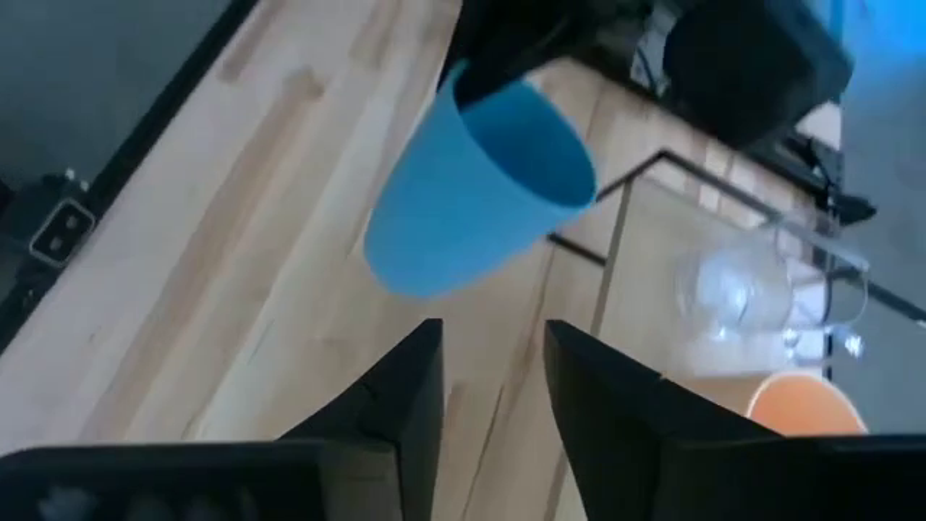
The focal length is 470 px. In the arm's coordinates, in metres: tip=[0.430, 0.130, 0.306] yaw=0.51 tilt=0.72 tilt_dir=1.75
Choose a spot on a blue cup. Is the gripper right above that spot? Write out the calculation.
Blue cup: pixel (489, 183)
Going straight down, the gripper lands at: (369, 392)
Error right in the picture ≈ 0.011 m
Error up in the picture ≈ 0.060 m
Picture right, in the arm's axes = (cos(yaw), sin(yaw)) = (cos(0.51), sin(0.51)) = (0.873, 0.488)
Picture up, in the arm's axes = (-sin(yaw), cos(yaw)) = (-0.488, 0.873)
Move = error right × picture right + error up × picture up = 0.011 × (0.873, 0.488) + 0.060 × (-0.488, 0.873) = (-0.020, 0.058) m
Target = tip + move = (0.430, 0.130) + (-0.020, 0.058) = (0.410, 0.188) m
Length of the move = √((-0.020)² + 0.058²) = 0.061 m
Lined up (within 0.02 m)? 0.061 ≥ 0.02, so no
